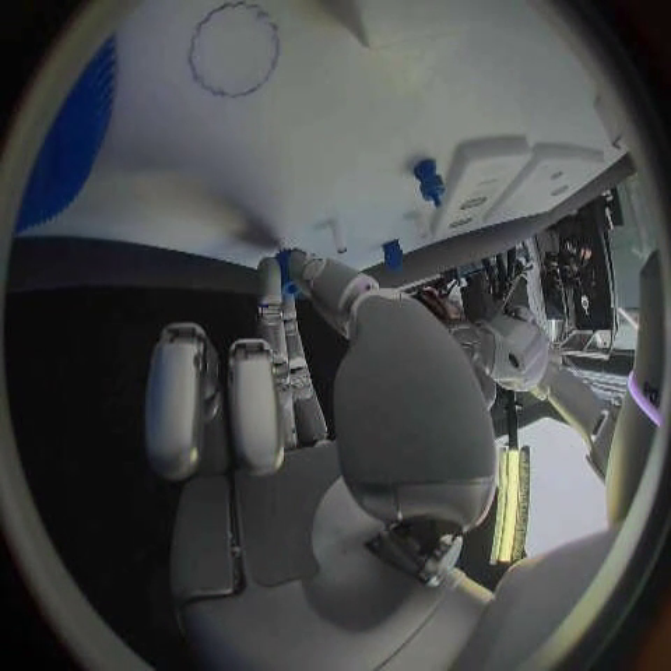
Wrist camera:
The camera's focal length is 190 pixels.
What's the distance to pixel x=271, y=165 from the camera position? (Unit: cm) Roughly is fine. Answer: 6
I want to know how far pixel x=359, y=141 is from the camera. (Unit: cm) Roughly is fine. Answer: 6
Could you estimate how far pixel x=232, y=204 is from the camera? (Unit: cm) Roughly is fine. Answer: 8
